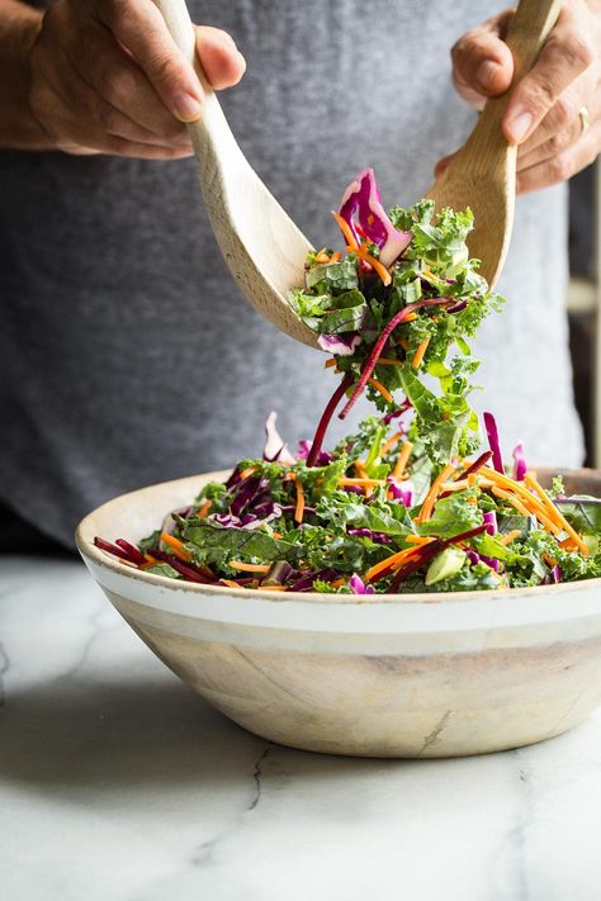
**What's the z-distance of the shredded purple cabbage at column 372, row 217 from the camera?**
about 98.5 cm

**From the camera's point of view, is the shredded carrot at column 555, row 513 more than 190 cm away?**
nope

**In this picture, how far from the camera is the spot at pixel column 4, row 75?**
about 117.2 cm

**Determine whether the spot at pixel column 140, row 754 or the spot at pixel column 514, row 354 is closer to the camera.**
the spot at pixel column 140, row 754

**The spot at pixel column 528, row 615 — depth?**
about 82.4 cm

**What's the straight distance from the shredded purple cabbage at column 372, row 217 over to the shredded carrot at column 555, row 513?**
about 18.8 cm

